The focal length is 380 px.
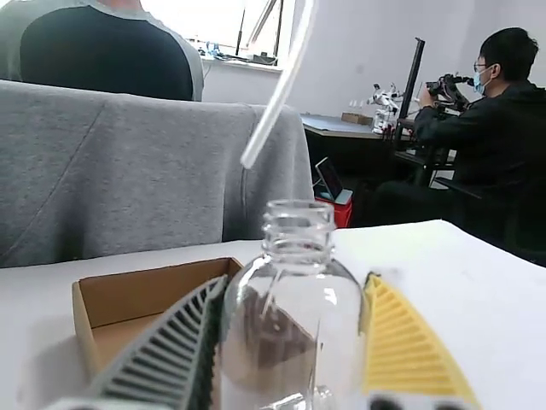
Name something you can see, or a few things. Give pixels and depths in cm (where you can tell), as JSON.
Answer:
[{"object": "clear bottle", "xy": [290, 317]}, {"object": "cardboard box", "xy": [112, 299], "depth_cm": 39.0}]

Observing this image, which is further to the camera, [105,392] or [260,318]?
[260,318]

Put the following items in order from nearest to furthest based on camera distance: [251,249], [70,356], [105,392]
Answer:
[105,392] → [70,356] → [251,249]

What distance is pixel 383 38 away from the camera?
3203 millimetres

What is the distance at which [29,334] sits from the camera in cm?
37.7

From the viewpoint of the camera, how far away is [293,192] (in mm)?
626

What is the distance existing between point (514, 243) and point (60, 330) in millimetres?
1664

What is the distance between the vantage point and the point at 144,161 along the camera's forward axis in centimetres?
49.1

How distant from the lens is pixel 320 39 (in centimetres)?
304.0

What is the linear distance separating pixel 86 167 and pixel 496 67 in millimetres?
1681

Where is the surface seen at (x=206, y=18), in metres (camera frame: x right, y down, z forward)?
(-0.506, -1.390, 2.870)

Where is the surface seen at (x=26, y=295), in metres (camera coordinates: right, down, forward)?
(-0.276, 0.099, 0.431)

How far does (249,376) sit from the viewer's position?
0.348ft

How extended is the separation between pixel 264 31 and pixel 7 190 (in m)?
2.925

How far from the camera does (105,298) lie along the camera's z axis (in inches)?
15.21

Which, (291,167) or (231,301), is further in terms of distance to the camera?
(291,167)

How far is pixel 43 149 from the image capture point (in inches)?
17.57

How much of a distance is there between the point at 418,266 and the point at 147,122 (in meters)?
0.444
